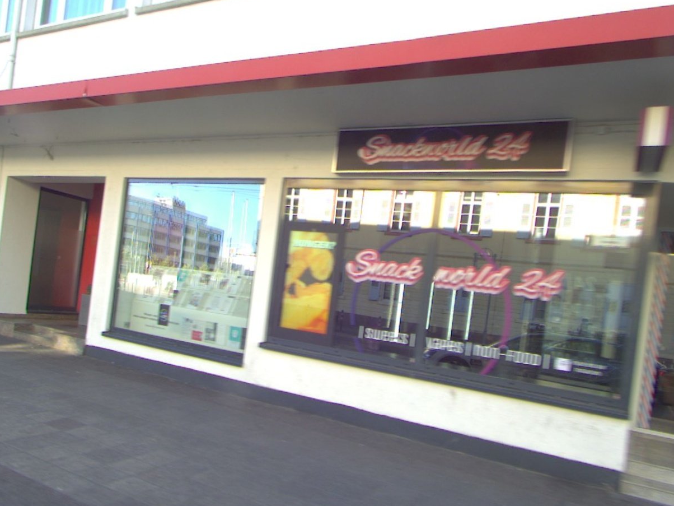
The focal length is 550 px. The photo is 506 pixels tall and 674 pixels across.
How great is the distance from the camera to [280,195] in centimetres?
712

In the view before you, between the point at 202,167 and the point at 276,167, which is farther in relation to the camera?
the point at 202,167

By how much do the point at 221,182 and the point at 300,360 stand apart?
263 centimetres

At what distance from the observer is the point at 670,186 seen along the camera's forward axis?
18.3 feet

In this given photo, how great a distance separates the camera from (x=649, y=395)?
23.9 ft

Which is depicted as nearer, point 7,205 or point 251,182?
point 251,182

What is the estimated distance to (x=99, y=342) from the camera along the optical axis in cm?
823

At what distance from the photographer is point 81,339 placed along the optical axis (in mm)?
8426

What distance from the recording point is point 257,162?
7.35m

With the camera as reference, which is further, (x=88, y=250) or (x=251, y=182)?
(x=88, y=250)

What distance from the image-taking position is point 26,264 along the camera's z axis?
10.1 meters

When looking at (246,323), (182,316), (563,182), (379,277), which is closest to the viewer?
(563,182)

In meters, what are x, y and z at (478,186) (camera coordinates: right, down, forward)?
(1.48, -0.67, 6.16)

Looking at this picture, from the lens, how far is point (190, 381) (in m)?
7.35

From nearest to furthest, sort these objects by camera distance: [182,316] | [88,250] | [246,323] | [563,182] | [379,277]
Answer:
[563,182]
[379,277]
[246,323]
[182,316]
[88,250]

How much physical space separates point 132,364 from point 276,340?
2501 millimetres

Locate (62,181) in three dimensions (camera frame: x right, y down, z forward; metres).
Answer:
(-4.90, -1.25, 9.54)

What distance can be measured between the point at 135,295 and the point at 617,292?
6746mm

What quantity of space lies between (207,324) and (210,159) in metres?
2.28

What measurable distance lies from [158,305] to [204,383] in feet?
5.80

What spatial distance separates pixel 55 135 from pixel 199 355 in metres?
4.31

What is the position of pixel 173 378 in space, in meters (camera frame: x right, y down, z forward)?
(-2.31, 1.69, 7.49)

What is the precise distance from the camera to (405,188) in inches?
253
